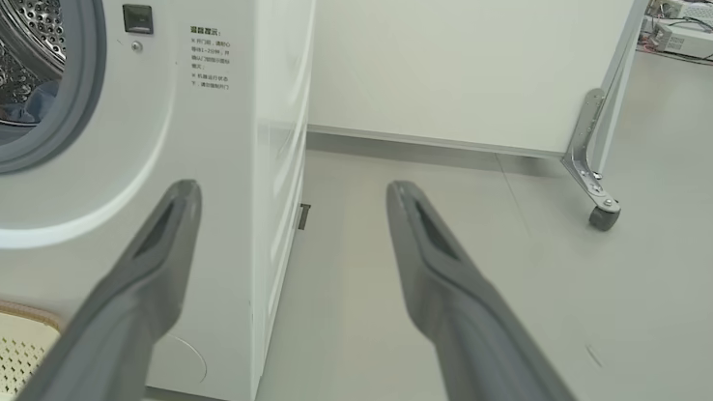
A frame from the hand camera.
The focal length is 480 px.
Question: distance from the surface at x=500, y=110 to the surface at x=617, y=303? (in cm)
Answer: 44.8cm

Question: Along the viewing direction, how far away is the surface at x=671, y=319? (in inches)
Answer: 32.8in

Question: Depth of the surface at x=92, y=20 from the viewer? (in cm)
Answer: 32.5cm

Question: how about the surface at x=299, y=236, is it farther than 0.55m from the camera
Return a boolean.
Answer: true

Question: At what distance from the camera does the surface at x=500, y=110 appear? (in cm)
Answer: 107.9cm

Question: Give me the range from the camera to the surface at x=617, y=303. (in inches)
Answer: 33.5in

